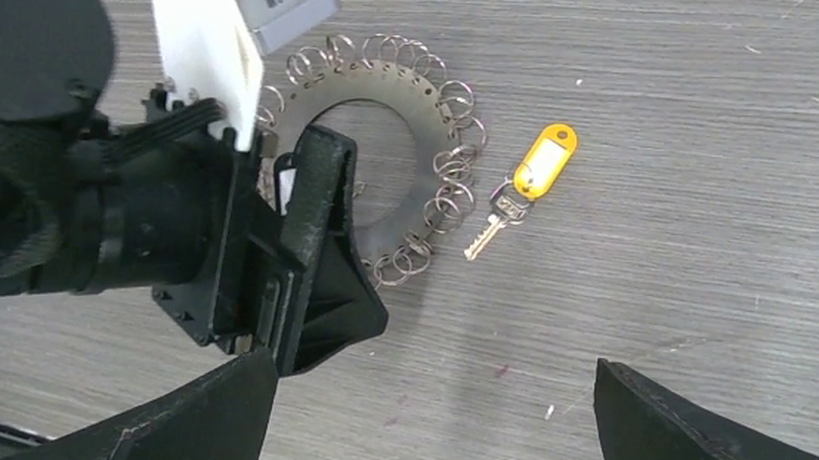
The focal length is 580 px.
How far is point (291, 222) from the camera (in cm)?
22.3
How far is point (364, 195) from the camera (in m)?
0.364
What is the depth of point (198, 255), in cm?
21.5
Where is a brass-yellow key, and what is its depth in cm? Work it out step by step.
Pixel: (538, 170)
Endpoints: (467, 259), (571, 128)
Apparent size = sqrt((571 - 467)^2 + (259 - 128)^2) = 167 px
True size ≈ 9.7 cm
Depth = focal length * true size / apparent size = 580 * 9.7 / 167 = 33.7 cm
